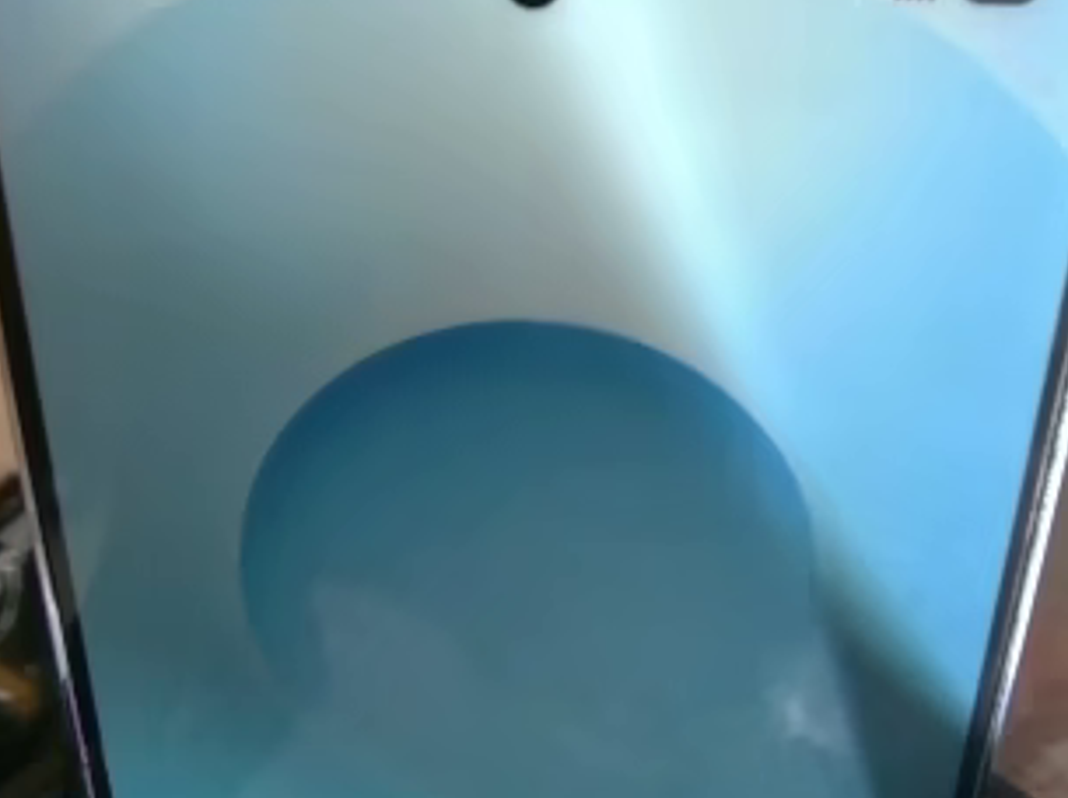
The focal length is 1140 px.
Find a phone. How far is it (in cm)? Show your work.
Position in the image: (548, 197)
Edges: (22, 455), (1059, 455)
Apparent size = 1059 - 22 = 1037 px
True size ~ 7.2 cm
Distance = focal length * true size / apparent size = 1140 * 7.2 / 1037 = 7.9 cm
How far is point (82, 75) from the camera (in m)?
0.071
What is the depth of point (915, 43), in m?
0.068
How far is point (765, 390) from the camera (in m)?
0.077
